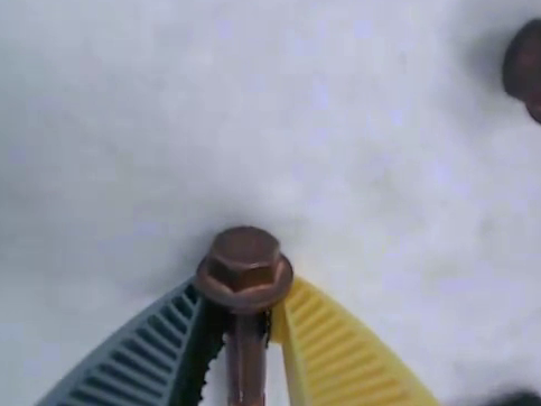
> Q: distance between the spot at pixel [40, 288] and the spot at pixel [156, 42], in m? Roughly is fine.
I get 0.07m.
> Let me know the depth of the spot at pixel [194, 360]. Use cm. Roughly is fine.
I'd say 10cm.
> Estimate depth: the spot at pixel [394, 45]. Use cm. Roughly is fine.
10cm, roughly.
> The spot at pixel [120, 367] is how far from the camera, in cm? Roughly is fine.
9cm.
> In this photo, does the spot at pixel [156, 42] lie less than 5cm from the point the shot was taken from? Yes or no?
No.
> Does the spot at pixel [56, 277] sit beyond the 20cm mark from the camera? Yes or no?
No.
